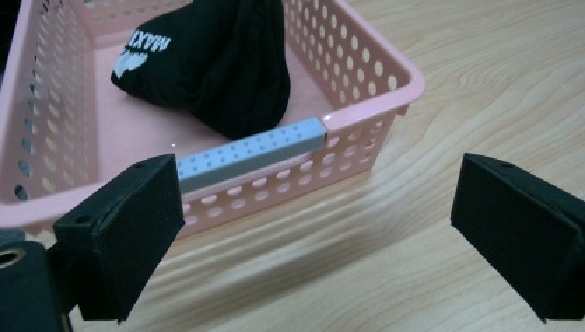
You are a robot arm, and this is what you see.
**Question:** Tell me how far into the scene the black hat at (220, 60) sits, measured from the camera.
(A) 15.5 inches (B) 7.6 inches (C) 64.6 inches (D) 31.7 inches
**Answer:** B

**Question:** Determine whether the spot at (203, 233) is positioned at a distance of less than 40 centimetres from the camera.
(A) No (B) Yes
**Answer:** B

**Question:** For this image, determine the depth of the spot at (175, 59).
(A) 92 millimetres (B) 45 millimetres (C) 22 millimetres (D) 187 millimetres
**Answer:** D

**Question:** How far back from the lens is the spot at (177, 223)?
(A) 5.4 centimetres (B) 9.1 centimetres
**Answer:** B

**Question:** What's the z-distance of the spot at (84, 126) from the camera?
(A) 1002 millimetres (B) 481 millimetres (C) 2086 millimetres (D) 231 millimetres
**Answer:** D

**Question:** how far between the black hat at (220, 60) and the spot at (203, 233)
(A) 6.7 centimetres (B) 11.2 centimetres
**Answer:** B

